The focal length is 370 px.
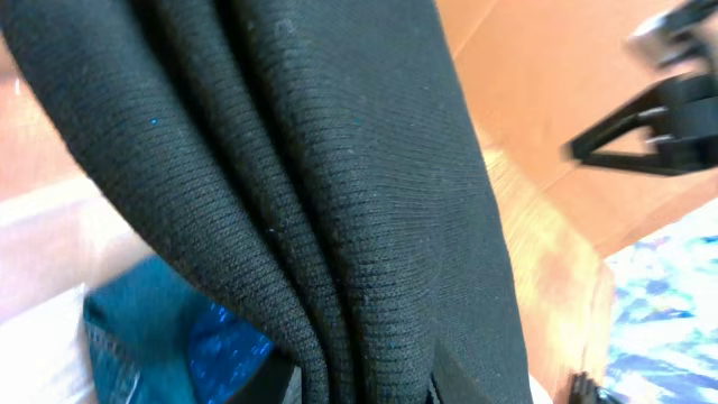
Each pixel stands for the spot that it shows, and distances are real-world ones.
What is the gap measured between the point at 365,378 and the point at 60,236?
36.6 centimetres

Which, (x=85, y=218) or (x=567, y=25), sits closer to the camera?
(x=85, y=218)

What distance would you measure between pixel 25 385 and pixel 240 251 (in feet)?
1.017

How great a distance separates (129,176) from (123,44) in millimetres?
25

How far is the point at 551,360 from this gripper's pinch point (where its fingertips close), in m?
0.562

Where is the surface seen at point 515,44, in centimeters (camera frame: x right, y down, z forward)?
(32.0, -32.7, 74.5)

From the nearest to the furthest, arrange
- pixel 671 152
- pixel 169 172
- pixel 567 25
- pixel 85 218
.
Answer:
pixel 169 172 → pixel 671 152 → pixel 85 218 → pixel 567 25

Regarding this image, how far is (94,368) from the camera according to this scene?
0.270m

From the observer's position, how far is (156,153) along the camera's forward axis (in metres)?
0.066

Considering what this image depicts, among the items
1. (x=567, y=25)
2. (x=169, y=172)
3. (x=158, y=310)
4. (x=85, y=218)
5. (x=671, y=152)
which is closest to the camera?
(x=169, y=172)

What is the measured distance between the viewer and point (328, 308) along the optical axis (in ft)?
0.223

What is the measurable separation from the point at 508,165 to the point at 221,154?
2.733ft

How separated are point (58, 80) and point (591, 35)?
825 millimetres

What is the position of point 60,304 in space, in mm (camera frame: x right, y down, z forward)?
(-240, 81, 289)

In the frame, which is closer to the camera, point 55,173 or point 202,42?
point 202,42

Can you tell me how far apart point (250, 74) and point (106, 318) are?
0.290 metres

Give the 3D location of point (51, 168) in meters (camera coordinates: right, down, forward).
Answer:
(-0.296, -0.033, 0.346)

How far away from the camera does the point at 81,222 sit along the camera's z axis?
33.3 cm

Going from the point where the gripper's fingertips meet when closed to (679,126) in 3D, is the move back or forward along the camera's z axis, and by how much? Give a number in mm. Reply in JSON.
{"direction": "forward", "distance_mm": 158}

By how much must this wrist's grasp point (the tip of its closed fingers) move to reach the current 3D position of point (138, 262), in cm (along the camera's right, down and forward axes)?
(-20.7, 2.2, 24.4)

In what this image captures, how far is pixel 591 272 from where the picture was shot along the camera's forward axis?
29.43 inches

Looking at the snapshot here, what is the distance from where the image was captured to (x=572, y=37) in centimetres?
68.6

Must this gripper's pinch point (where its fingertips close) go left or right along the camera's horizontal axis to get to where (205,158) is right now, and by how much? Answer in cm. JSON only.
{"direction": "left", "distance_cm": 2.8}

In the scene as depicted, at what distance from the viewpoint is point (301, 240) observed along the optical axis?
0.226ft

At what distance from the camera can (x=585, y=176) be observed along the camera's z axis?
0.768 meters

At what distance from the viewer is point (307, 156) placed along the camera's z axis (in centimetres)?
6.7

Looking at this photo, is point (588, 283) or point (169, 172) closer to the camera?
point (169, 172)
